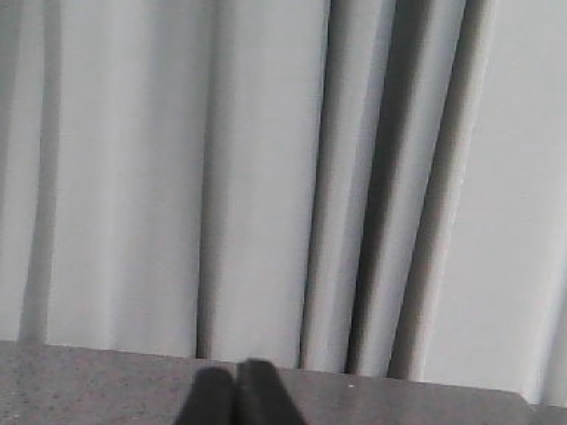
Question: How far into the scene is the point at (67,356), counting from the camera in centimetres? Answer in JSON.
Answer: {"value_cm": 71.9}

Question: Estimate depth: the point at (158,273). (Unit: centimetres) Answer in JSON.
Answer: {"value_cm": 73.6}

Question: Between the point at (548,405) and the point at (173,384), how far is it in centimetres? Answer in JSON.
Answer: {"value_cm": 39.9}

